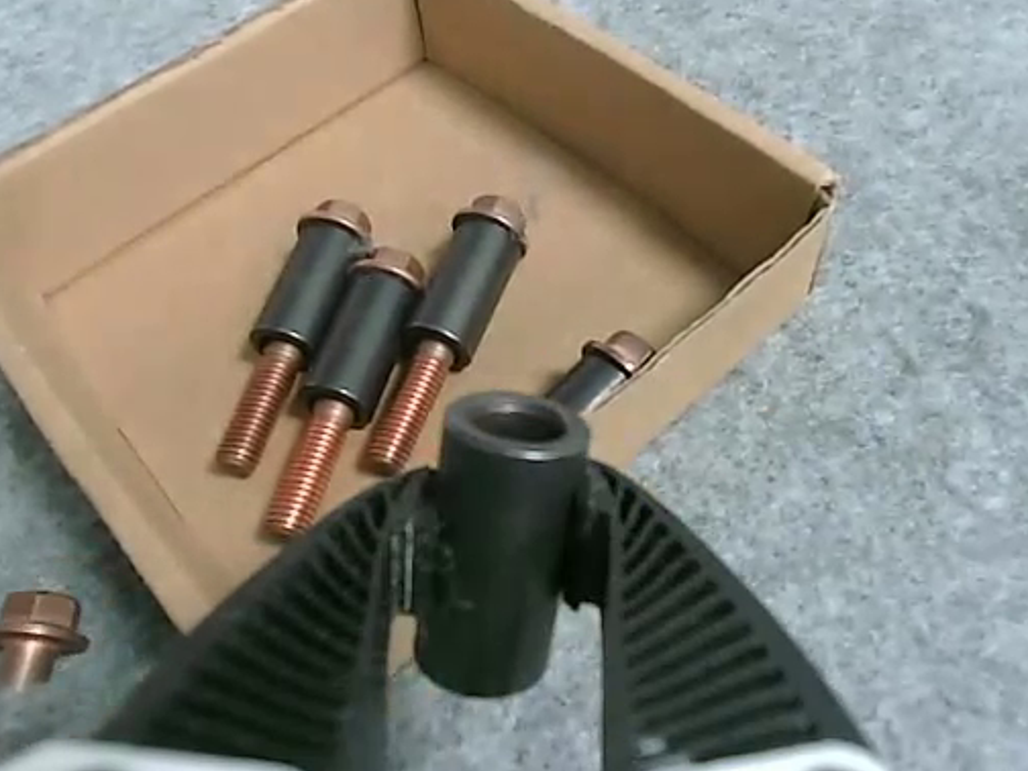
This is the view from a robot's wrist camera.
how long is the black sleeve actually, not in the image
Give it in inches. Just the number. 1.6
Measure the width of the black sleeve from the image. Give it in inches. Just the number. 0.9
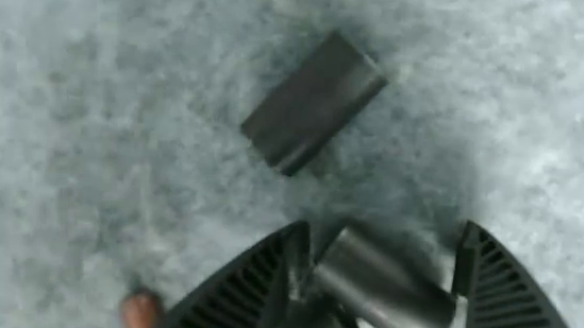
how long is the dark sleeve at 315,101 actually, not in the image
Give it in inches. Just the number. 1.3
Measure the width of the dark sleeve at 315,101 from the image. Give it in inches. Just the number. 0.6
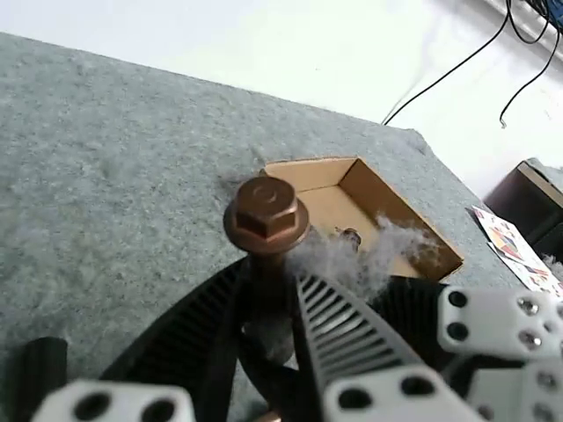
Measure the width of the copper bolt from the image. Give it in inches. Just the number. 0.8
